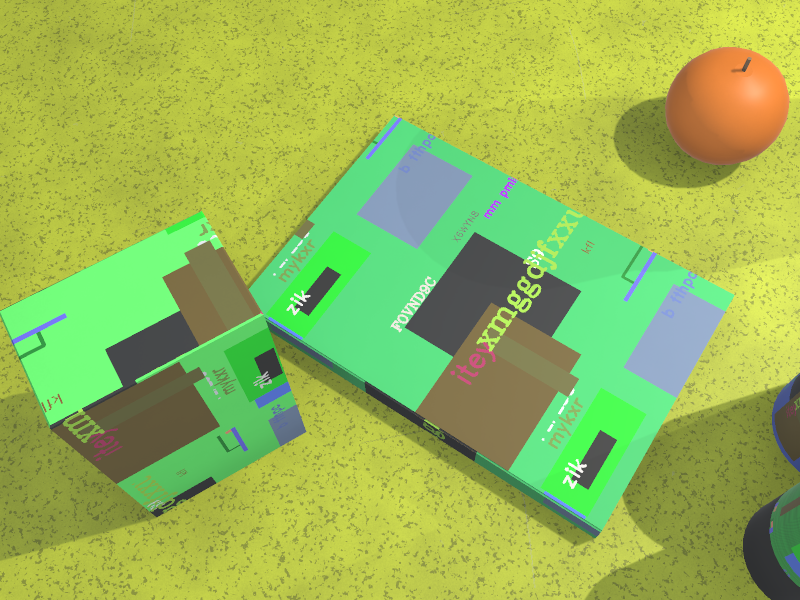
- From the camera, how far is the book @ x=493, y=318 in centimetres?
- Approx. 51.1 centimeters.
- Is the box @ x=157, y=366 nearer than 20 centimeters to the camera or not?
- No.
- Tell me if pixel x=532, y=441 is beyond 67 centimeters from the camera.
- No.
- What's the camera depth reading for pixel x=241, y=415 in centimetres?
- Approx. 43.0 centimeters.
